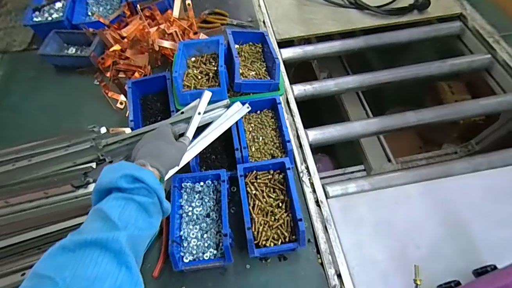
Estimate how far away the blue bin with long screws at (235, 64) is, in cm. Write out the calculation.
Edge pixels: (253, 30), (253, 93)
Actual size ≈ 14.5 cm
Size in pixels = 93 − 30 = 63 px
Focal length ≈ 260 px
Depth = focal length × actual size ÷ size in pixels = 260 × 14.5 ÷ 63 = 59.8 cm
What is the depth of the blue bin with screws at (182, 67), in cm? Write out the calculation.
Edge pixels: (211, 36), (211, 103)
Actual size ≈ 14.6 cm
Size in pixels = 103 − 36 = 67 px
Depth = focal length × actual size ÷ size in pixels = 260 × 14.6 ÷ 67 = 56.7 cm
